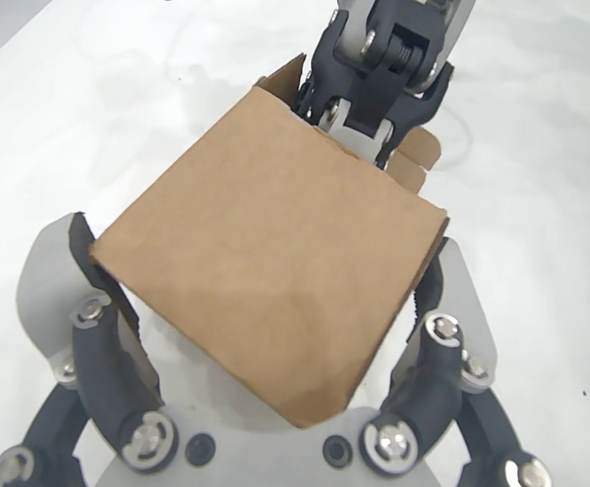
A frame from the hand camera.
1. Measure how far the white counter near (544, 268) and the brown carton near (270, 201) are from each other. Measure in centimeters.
20.7
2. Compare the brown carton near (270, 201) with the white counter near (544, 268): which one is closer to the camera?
brown carton
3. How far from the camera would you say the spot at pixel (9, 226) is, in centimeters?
15.5
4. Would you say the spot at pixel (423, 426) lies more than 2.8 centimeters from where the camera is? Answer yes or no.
Yes.
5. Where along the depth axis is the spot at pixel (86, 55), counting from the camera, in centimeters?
21.0
